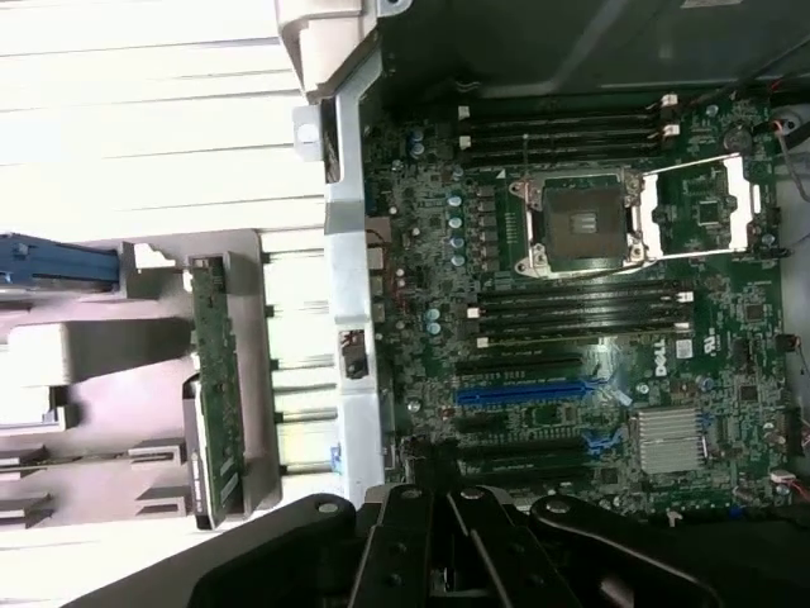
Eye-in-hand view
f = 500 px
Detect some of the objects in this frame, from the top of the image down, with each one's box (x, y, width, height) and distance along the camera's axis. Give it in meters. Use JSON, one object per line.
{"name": "metal computer case", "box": [276, 0, 534, 504], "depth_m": 0.210}
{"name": "green computer motherboard", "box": [364, 95, 433, 421], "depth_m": 0.352}
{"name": "blue plastic part", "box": [0, 233, 120, 55], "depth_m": 0.241}
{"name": "green circuit board card", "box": [184, 257, 60, 272], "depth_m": 0.299}
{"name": "blue plastic part", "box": [456, 380, 143, 28], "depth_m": 0.345}
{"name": "blue plastic part", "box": [582, 429, 39, 27], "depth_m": 0.347}

